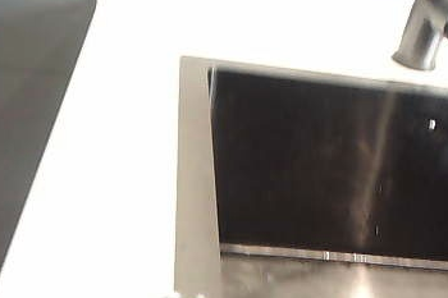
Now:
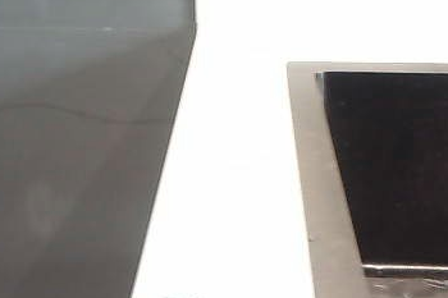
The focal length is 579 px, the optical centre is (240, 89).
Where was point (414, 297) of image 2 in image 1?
[276, 280]
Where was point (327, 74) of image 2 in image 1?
[217, 73]
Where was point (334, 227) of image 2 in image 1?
[200, 237]
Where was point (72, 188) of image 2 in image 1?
out of view
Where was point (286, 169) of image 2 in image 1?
[164, 172]
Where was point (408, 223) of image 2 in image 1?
[281, 212]
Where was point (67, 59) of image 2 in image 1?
out of view
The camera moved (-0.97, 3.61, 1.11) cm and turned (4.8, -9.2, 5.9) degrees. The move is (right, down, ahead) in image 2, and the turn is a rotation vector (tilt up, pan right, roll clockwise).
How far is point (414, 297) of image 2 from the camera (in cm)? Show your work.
In image 1: (276, 280)
Lens distortion: small
With the camera's turn undone = (276, 280) rotated by (-4.8, 9.2, -5.9) degrees = (397, 331)
Shift in y = 331 - 297 = 34 px
Pixels from centre = 331 - 89 = 242 px
Depth = (focal length * move down - pixels from centre * move ahead) / shift = (579 * 3.61 - 242 * 1.11) / 34 = (2090.19 - 268.62) / 34 = 1821.57 / 34 = 53.6 cm
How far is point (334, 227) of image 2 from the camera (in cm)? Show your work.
In image 1: (200, 237)
Lens distortion: small
With the camera's turn undone = (200, 237) rotated by (-4.8, 9.2, -5.9) degrees = (312, 289)
Shift in y = 289 - 227 = 62 px
Pixels from centre = 289 - 89 = 200 px
Depth = (focal length * move down - pixels from centre * move ahead) / shift = (579 * 3.61 - 200 * 1.11) / 62 = (2090.19 - 222) / 62 = 1868.19 / 62 = 30.1 cm
